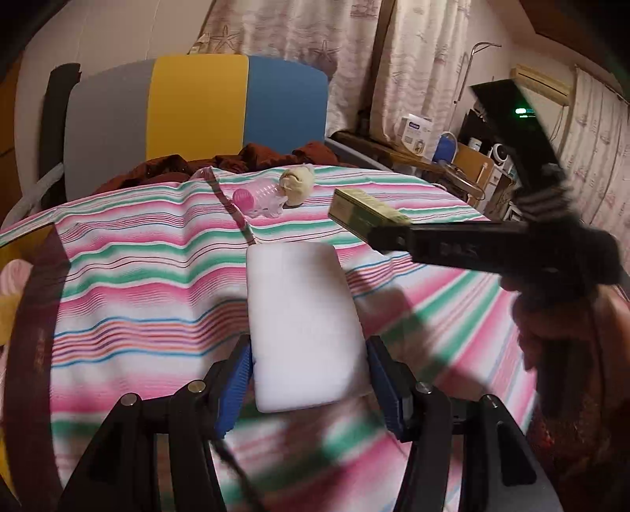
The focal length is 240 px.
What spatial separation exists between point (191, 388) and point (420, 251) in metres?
0.12

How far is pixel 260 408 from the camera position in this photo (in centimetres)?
9.2

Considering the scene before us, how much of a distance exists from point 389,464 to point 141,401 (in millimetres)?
134

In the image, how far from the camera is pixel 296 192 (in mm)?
319

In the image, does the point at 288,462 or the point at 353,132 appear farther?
the point at 353,132

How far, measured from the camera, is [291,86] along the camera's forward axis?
2.565 ft

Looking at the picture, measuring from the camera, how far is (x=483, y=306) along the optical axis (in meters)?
0.25

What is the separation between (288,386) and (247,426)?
5.3cm

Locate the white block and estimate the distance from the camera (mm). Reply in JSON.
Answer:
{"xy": [303, 327], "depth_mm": 114}

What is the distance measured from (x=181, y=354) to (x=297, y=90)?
1.06 metres

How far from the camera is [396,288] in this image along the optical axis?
0.24 m

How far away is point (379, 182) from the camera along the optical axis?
1.758 ft

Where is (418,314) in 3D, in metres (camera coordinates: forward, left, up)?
(0.220, -0.108, -0.038)

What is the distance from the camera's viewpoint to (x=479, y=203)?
182.4cm

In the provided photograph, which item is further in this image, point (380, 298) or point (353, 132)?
point (353, 132)

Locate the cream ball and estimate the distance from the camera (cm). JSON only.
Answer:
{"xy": [295, 182], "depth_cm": 30.9}

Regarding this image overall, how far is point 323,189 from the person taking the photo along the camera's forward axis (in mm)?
426

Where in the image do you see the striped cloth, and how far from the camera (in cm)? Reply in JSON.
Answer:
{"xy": [130, 252], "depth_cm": 19.6}

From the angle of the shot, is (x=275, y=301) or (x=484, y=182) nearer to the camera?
(x=275, y=301)

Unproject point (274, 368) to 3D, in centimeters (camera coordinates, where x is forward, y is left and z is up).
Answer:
(9.9, 1.5, -4.0)
